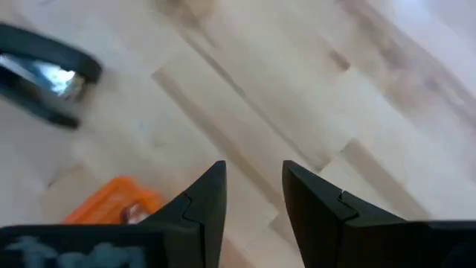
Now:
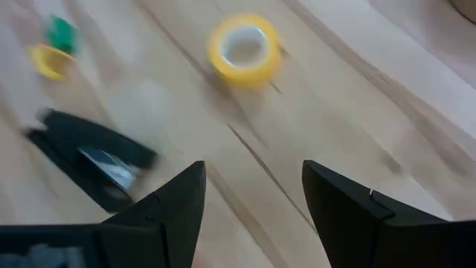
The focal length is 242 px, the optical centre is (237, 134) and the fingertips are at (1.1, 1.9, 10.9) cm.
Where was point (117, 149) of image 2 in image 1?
[50, 53]
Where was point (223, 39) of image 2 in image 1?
out of view
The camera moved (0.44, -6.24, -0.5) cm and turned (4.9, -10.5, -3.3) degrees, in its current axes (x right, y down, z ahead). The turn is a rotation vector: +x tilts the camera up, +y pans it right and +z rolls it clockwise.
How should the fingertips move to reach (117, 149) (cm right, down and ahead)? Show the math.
In image 1: (50, 53)
Lens distortion: small
Without the rotation = (50, 53) rotated by (-4.9, 10.5, 3.3) degrees = (120, 75)
Parallax in y = 75 - 149 = -74 px
Pixels from centre = 75 - 134 = -59 px
Depth = (focal length · move down - pixels from centre · move ahead) / parallax = (242 · (-6.24) - (-59) · (-0.5)) / (-74) = (-1510.08 - 29.5) / (-74) = -1539.58 / (-74) = 20.8 cm
Right of the camera = (x - centre x) · depth / focal length = (117 - 237) · 20.8 / 242 = -10.3 cm
Down from the camera = (y - centre y) · depth / focal length = (149 - 134) · 20.8 / 242 = 1.3 cm
Offset = (right, down, depth) - fingertips = (-10.3, 1.3, 20.8) - (1.1, 1.9, 10.9) = (-11.4, -0.6, 9.9) cm
Between the fingers? no
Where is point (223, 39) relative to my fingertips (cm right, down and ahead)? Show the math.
In image 1: out of view, so can't triangulate
Depth ≈ 21.7 cm
Right of the camera = (x - centre x) · depth / focal length = (223 - 237) · 21.7 / 242 = -1.3 cm
Down from the camera = (y - centre y) · depth / focal length = (39 - 134) · 21.7 / 242 = -8.5 cm
Offset = (right, down, depth) - fingertips = (-1.3, -8.5, 21.7) - (1.1, 1.9, 10.9) = (-2.4, -10.4, 10.8) cm
Between the fingers? no
